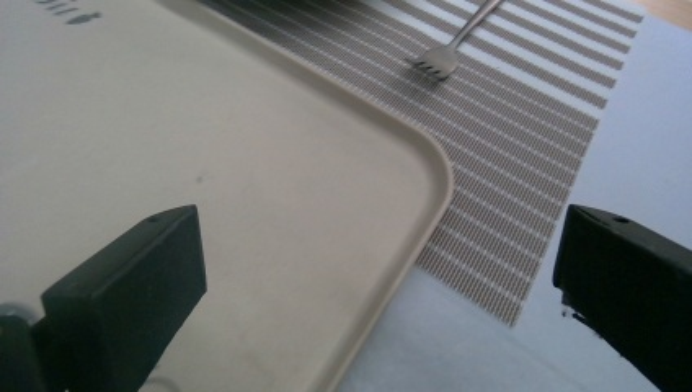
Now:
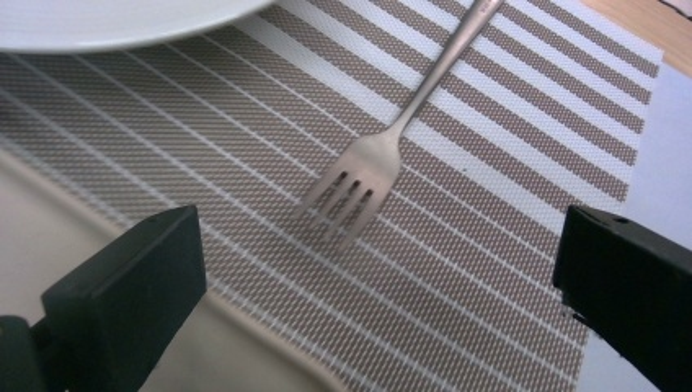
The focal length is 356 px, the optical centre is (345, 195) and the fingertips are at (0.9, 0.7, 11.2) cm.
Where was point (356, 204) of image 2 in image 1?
[431, 79]
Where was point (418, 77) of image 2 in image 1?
[464, 22]
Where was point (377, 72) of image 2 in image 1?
[439, 19]
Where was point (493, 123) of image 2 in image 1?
[516, 45]
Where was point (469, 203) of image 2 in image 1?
[501, 83]
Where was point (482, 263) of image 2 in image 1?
[511, 111]
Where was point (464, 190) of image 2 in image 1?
[497, 77]
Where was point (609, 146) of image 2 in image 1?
[602, 59]
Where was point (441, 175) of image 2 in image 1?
[482, 69]
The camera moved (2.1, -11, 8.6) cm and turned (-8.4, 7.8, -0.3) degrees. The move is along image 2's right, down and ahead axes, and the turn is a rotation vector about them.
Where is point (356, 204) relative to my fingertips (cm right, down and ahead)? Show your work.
Same point in image 1: (431, 79)
Lens distortion: small
Corrected for the turn = (431, 79) rotated by (8.4, -7.8, 0.3) degrees = (385, 22)
Shift in y = 22 - 204 = -182 px
Pixels from centre = 22 - 195 = -173 px
Depth = (focal length * move down - pixels from centre * move ahead) / shift = (356 * (-11) - (-173) * 8.6) / (-182) = (-3916 - (-1487.8)) / (-182) = -2428.2 / (-182) = 13.3 cm
Right of the camera = (x - centre x) * depth / focal length = (356 - 345) * 13.3 / 356 = 0.4 cm
Down from the camera = (y - centre y) * depth / focal length = (204 - 195) * 13.3 / 356 = 0.3 cm
From the fingertips = (right, down, depth) - fingertips = (0.4, 0.3, 13.3) - (0.9, 0.7, 11.2) = (-0.5, -0.4, 2.1) cm
Between the fingers? no
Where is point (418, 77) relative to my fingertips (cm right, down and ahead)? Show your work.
Same point in image 1: (464, 22)
Lens distortion: small
Corrected for the turn = (464, 22) rotated by (8.4, -7.8, 0.3) degrees = (421, -39)
Shift in y = -39 - 77 = -116 px
Pixels from centre = -39 - 195 = -234 px
Depth = (focal length * move down - pixels from centre * move ahead) / shift = (356 * (-11) - (-234) * 8.6) / (-116) = (-3916 - (-2012.4)) / (-116) = -1903.6 / (-116) = 16.4 cm
Right of the camera = (x - centre x) * depth / focal length = (418 - 345) * 16.4 / 356 = 3.4 cm
Down from the camera = (y - centre y) * depth / focal length = (77 - 195) * 16.4 / 356 = -5.4 cm
From the fingertips = (right, down, depth) - fingertips = (3.4, -5.4, 16.4) - (0.9, 0.7, 11.2) = (2.5, -6.1, 5.2) cm
Between the fingers? no
